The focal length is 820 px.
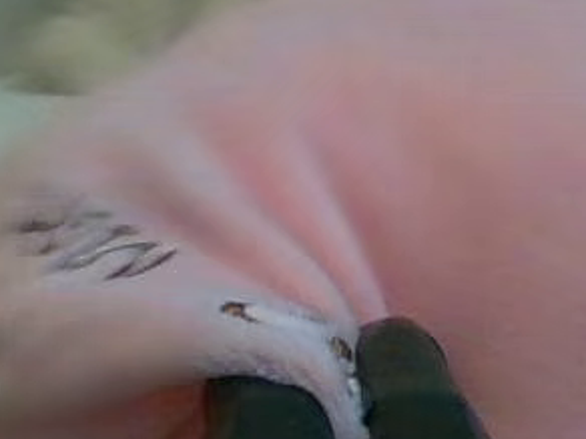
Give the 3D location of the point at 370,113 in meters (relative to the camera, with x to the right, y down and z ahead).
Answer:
(0.012, -0.016, 0.127)

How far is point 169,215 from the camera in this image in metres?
0.114

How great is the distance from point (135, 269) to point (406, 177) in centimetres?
4.1

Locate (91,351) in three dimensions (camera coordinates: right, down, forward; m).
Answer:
(-0.024, 0.016, 0.096)

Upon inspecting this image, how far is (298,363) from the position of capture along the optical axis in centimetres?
7.7

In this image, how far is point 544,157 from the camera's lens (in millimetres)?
119

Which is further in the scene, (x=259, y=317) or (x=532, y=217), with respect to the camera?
(x=532, y=217)

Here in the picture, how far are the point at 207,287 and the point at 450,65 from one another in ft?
0.200

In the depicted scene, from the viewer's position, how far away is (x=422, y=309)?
10.8 centimetres

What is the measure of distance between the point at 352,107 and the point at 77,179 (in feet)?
0.147

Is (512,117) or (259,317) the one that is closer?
(259,317)

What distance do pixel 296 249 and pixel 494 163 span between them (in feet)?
0.109

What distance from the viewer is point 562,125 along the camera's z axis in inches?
4.81

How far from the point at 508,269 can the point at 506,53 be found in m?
0.042

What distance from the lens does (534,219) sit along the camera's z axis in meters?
0.113

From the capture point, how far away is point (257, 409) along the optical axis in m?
0.072

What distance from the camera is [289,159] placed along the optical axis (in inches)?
4.74

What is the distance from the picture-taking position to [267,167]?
0.119 m

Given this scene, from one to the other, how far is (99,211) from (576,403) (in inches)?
2.76

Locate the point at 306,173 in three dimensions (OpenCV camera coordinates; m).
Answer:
(0.002, -0.006, 0.119)
